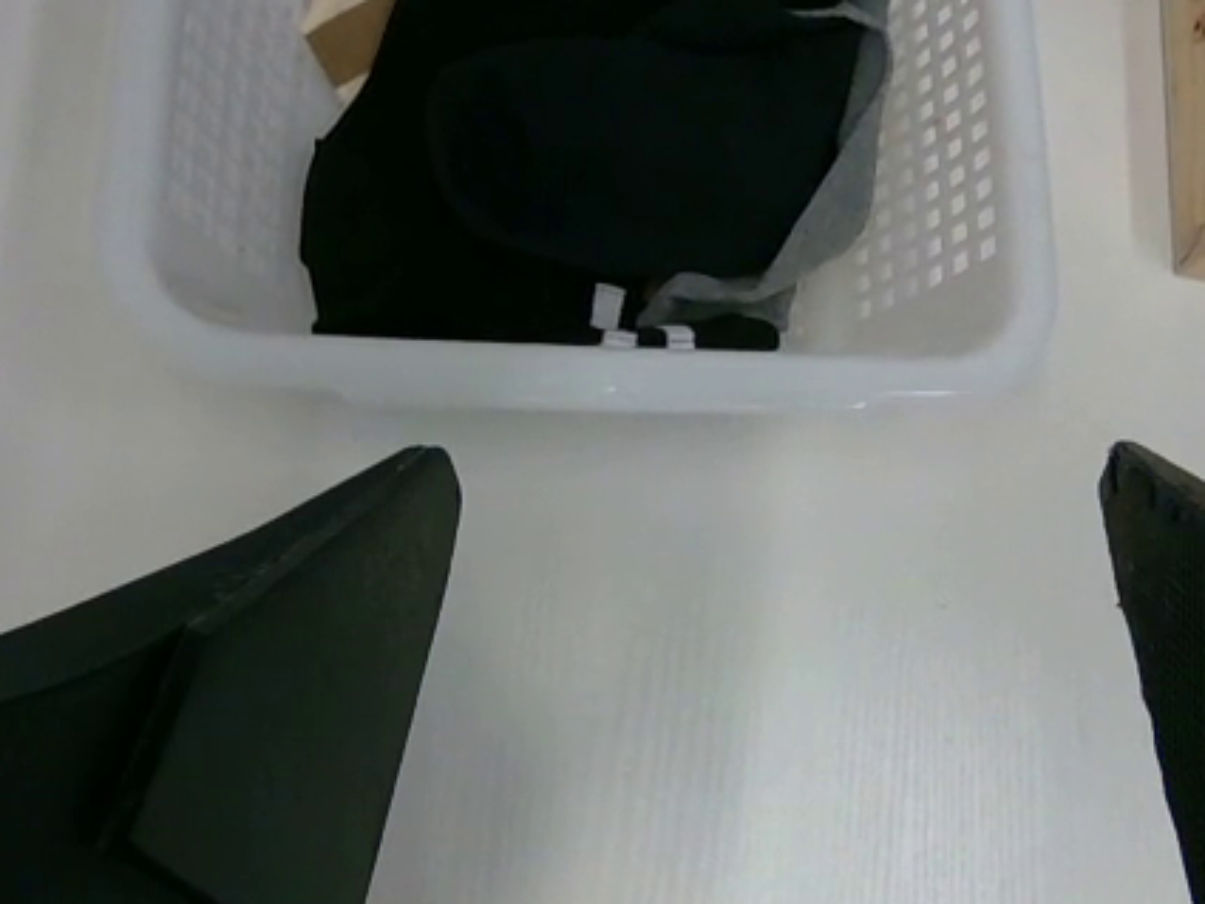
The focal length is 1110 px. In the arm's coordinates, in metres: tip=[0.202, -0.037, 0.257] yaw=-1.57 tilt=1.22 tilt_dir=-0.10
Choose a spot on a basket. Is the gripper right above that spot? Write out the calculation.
Basket: pixel (937, 307)
Where the gripper would land: (583, 621)
Error right in the picture ~ 0.103 m
Error up in the picture ~ 0.098 m
Picture right, in the arm's axes = (cos(yaw), sin(yaw)) = (cos(-1.57), sin(-1.57)) = (0.001, -1.000)
Picture up, in the arm's axes = (-sin(yaw), cos(yaw)) = (1.000, 0.001)
Move = error right * picture right + error up * picture up = 0.103 * (0.001, -1.000) + 0.098 * (1.000, 0.001) = (0.098, -0.103) m
New position = tip + move = (0.202, -0.037) + (0.098, -0.103) = (0.300, -0.140) m
Length of the move = sqrt(0.098**2 + (-0.103)**2) = 0.142 m
Lined up (within 0.02 m)? 0.142 >= 0.02, so no
